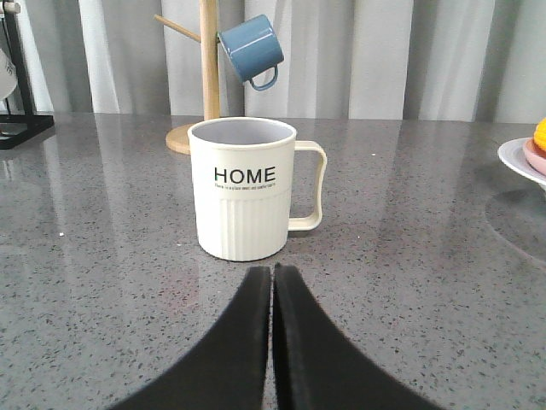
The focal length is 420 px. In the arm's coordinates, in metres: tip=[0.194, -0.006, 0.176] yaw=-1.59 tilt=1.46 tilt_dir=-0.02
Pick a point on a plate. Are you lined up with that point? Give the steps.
Plate: pixel (525, 161)
Where the gripper would land if lowered vertically: below the picture
Gap right in the picture: about 0.270 m
Gap up in the picture: about 0.326 m
Picture right, in the arm's axes = (cos(yaw), sin(yaw)) = (cos(-1.59), sin(-1.59)) = (-0.019, -1.000)
Picture up, in the arm's axes = (-sin(yaw), cos(yaw)) = (1.000, -0.019)
Move = gap right * picture right + gap up * picture up = 0.270 * (-0.019, -1.000) + 0.326 * (1.000, -0.019) = (0.321, -0.276) m
Goal = tip + move = (0.194, -0.006) + (0.321, -0.276) = (0.515, -0.282) m
Distance to move = sqrt(0.321^2 + (-0.276)^2) = 0.423 m
Lined up (within 0.02 m)? 0.423 >= 0.02, so no
